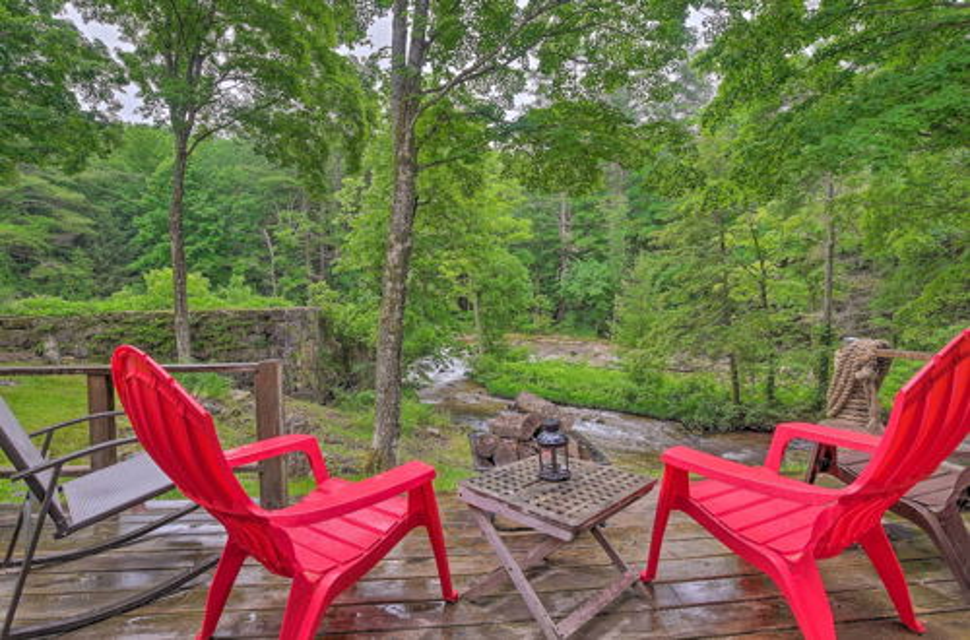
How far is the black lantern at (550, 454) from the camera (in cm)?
199.2
